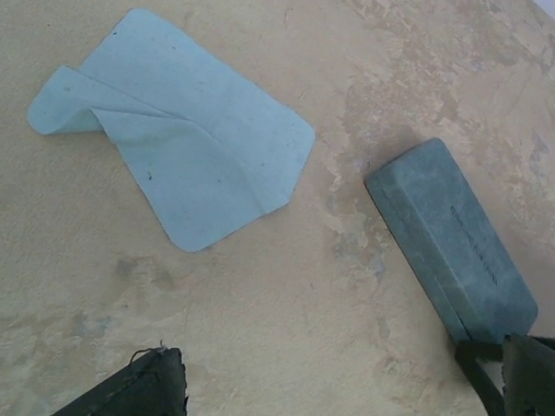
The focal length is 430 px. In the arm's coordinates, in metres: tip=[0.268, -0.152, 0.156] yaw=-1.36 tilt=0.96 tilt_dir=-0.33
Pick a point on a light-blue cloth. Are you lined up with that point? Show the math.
Light-blue cloth: at (214, 151)
Going straight down, the gripper lands at: (168, 364)
Error right in the image ≈ 0.011 m
Error up in the image ≈ 0.118 m
Image right, in the arm's axes = (cos(yaw), sin(yaw)) = (cos(-1.36), sin(-1.36)) = (0.209, -0.978)
Image up, in the arm's axes = (-sin(yaw), cos(yaw)) = (0.978, 0.209)
Move = error right · image right + error up · image up = 0.011 · (0.209, -0.978) + 0.118 · (0.978, 0.209) = (0.118, 0.014) m
Target = tip + move = (0.268, -0.152) + (0.118, 0.014) = (0.386, -0.138) m
Distance to move = √(0.118² + 0.014²) = 0.119 m
Lined up (within 0.02 m)? 0.119 ≥ 0.02, so no
